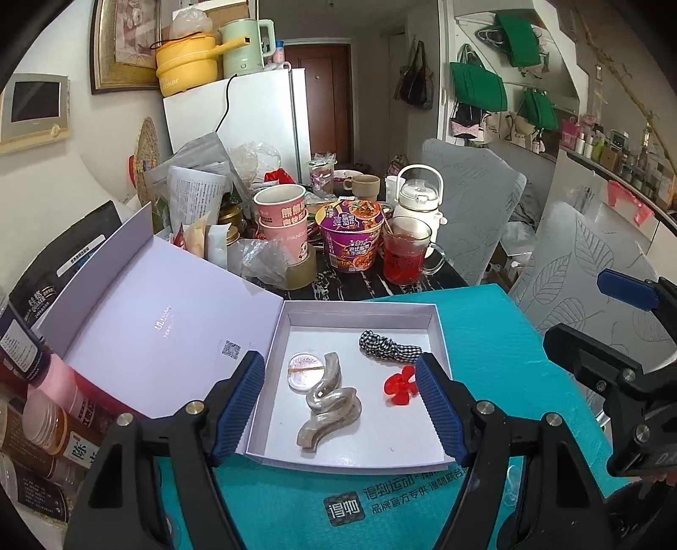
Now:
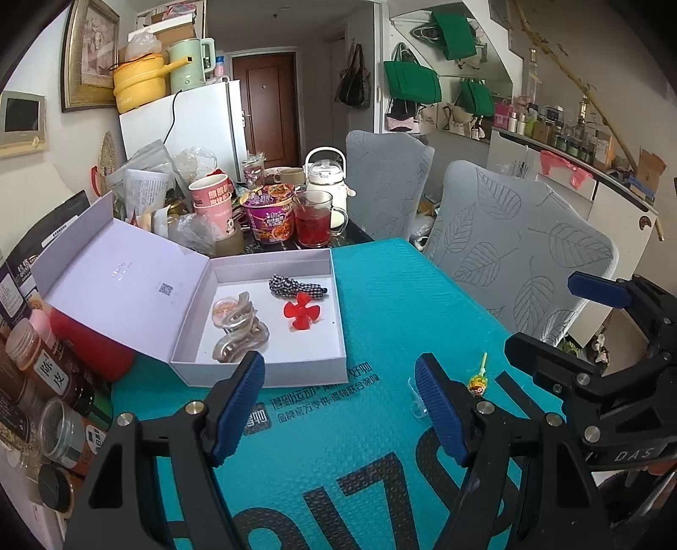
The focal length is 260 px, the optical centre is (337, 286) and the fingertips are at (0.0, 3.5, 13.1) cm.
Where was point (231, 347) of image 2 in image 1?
[321, 433]
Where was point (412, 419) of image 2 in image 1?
[504, 508]
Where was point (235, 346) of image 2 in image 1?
[325, 431]
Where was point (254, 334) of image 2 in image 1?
[348, 414]
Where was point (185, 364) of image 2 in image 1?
[262, 457]
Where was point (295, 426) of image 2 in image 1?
[388, 518]
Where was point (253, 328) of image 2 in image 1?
[347, 408]
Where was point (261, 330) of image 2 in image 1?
[354, 406]
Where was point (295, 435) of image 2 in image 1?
[387, 527]
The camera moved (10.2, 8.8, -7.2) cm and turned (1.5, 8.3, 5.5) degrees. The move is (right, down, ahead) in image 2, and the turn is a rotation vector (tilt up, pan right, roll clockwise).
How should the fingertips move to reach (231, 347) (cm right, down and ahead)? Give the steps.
Match in image 1: (321, 433)
Lens distortion: too large to triangulate
Depth by eye: about 32.1 cm
Right of the camera: about -14.1 cm
Down from the camera: about 8.3 cm
From the fingertips = (right, down, depth) - fingertips = (-14.1, 8.3, 32.1) - (0.0, 3.5, 13.1) = (-14.1, 4.8, 19.0) cm
Between the fingers? no
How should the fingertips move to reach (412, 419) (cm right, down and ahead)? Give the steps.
Match in image 1: (504, 508)
Lens distortion: too large to triangulate
Depth by eye: about 26.8 cm
Right of the camera: about 8.9 cm
Down from the camera: about 15.7 cm
From the fingertips = (right, down, depth) - fingertips = (8.9, 15.7, 26.8) - (0.0, 3.5, 13.1) = (8.9, 12.2, 13.7) cm
Between the fingers? no
